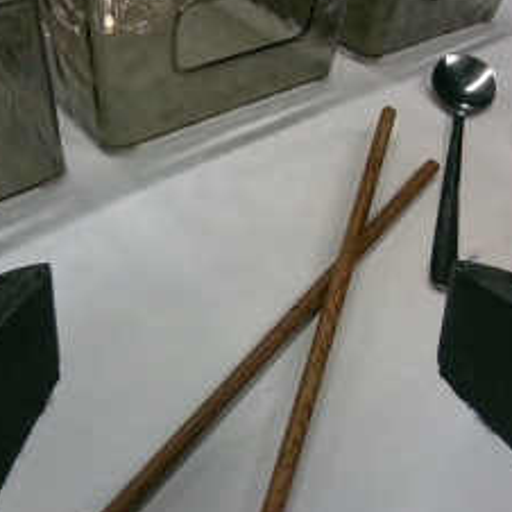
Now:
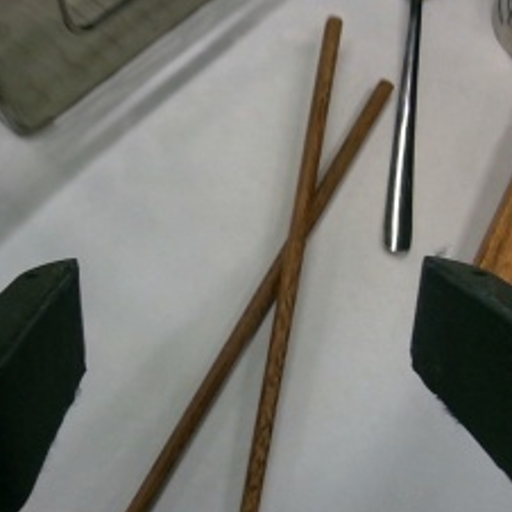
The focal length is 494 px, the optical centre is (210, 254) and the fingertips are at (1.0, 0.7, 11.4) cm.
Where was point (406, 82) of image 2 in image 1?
[451, 168]
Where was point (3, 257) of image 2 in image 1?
[66, 234]
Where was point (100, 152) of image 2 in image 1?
[173, 174]
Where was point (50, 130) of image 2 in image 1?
[132, 152]
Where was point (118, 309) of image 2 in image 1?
[166, 290]
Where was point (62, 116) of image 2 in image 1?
[145, 144]
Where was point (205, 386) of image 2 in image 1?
[244, 364]
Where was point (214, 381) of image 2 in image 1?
[254, 362]
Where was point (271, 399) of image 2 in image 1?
[312, 383]
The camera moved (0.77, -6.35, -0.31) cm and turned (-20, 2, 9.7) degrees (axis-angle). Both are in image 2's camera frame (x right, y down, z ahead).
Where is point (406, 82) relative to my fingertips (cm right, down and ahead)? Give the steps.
Same point in image 1: (451, 168)
Lens distortion: small
With the camera's turn undone = (451, 168) rotated by (20, -2, -9.7) degrees = (428, -72)
Shift in y = -72 - 82 = -154 px
Pixels from centre = -72 - 254 = -326 px
Depth = (focal length · move down - pixels from centre · move ahead) / shift = (494 · (-6.35) - (-326) · (-0.31)) / (-154) = (-3136.9 - 101.06) / (-154) = -3237.96 / (-154) = 21.0 cm
Right of the camera = (x - centre x) · depth / focal length = (406 - 210) · 21.0 / 494 = 8.3 cm
Down from the camera = (y - centre y) · depth / focal length = (82 - 254) · 21.0 / 494 = -7.3 cm
From the fingertips = (right, down, depth) - fingertips = (8.3, -7.3, 21.0) - (1.0, 0.7, 11.4) = (7.3, -8.0, 9.6) cm
Between the fingers? no
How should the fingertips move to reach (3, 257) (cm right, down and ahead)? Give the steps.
Same point in image 1: (66, 234)
Lens distortion: small
With the camera's turn undone = (66, 234) rotated by (20, -2, -9.7) degrees = (19, 80)
Shift in y = 80 - 257 = -177 px
Pixels from centre = 80 - 254 = -174 px
Depth = (focal length · move down - pixels from centre · move ahead) / shift = (494 · (-6.35) - (-174) · (-0.31)) / (-177) = (-3136.9 - 53.94) / (-177) = -3190.84 / (-177) = 18.0 cm
Right of the camera = (x - centre x) · depth / focal length = (3 - 210) · 18.0 / 494 = -7.5 cm
Down from the camera = (y - centre y) · depth / focal length = (257 - 254) · 18.0 / 494 = 0.1 cm
From the fingertips = (right, down, depth) - fingertips = (-7.5, 0.1, 18.0) - (1.0, 0.7, 11.4) = (-8.5, -0.6, 6.6) cm
Between the fingers? no
